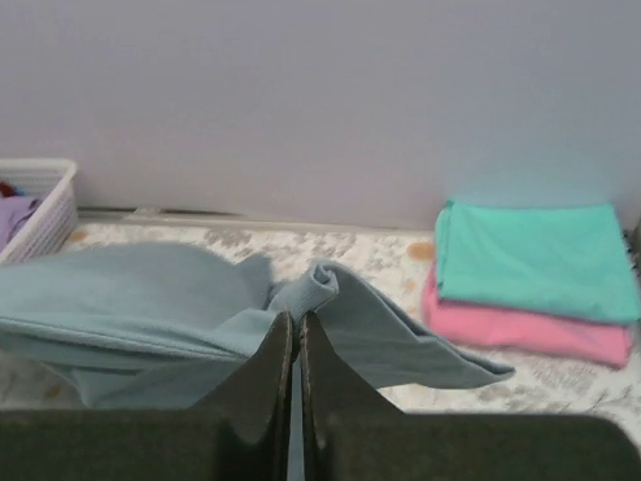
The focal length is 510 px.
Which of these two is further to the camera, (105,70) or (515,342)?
(105,70)

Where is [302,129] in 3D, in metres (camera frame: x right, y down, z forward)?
(-0.025, -0.156, 0.720)

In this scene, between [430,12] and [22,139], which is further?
[22,139]

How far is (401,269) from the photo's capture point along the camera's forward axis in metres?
0.72

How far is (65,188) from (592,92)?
74.6 cm

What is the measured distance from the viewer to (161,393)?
0.18 m

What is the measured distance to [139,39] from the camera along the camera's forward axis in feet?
2.22

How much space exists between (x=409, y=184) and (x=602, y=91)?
0.26 m

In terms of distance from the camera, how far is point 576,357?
587mm

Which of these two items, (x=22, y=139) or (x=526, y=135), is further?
(x=22, y=139)

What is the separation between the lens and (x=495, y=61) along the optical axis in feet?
1.98

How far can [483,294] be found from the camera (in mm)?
598

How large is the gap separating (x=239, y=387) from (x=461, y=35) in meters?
0.59

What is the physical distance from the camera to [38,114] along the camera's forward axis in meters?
0.80

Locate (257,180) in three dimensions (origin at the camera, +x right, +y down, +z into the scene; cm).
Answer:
(-10.0, -9.3, 80.5)

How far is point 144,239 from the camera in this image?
2.731ft

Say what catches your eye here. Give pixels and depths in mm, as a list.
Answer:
- pink t-shirt [523, 332]: 591 mm

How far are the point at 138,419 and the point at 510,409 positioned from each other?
1.931 ft
